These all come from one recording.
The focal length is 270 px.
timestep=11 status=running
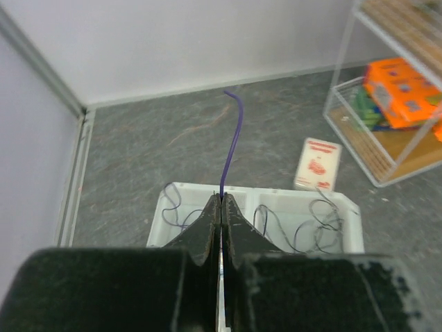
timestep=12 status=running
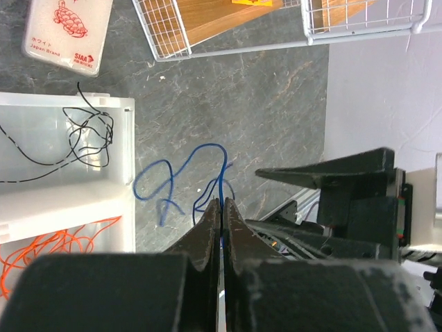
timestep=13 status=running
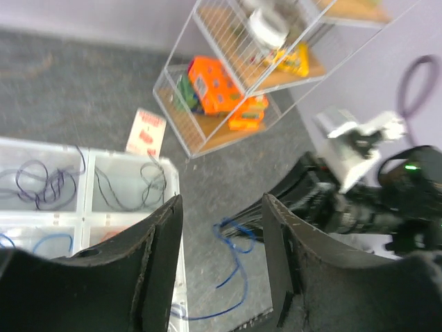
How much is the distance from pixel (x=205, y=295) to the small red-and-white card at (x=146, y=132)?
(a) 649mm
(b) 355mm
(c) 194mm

b

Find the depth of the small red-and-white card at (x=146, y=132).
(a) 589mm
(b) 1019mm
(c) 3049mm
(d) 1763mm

a

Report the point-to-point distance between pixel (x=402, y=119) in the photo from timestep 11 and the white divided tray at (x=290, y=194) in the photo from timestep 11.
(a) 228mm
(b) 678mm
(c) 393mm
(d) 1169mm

a

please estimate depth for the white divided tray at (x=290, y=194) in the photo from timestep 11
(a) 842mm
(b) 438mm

b

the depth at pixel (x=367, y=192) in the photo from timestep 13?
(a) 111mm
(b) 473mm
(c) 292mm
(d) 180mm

c

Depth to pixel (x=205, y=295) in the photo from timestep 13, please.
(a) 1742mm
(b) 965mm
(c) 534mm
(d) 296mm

c

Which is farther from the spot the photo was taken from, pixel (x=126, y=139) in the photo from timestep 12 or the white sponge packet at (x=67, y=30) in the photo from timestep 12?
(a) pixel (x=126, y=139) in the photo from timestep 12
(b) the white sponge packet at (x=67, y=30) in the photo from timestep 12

a

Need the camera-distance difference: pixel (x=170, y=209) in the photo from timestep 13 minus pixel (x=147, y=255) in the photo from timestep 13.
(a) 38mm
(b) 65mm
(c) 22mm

a

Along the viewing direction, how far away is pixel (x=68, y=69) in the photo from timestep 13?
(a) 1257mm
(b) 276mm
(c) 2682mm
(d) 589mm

d

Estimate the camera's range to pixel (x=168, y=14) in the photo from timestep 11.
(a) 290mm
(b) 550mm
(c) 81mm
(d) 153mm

b

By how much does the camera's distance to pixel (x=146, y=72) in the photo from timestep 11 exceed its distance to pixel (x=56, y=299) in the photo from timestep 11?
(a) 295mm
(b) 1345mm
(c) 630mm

c

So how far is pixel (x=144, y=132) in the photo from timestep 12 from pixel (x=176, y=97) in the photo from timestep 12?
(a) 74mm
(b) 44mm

a

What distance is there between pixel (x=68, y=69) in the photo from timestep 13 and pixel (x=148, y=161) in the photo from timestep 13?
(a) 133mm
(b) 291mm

b

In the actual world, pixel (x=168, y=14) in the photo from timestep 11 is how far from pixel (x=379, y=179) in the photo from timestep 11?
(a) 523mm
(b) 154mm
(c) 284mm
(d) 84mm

a

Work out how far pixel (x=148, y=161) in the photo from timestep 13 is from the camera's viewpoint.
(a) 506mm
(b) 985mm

a

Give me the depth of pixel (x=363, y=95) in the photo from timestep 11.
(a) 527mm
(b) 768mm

a

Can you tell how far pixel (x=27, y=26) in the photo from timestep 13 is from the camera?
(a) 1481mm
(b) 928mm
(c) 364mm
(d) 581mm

d

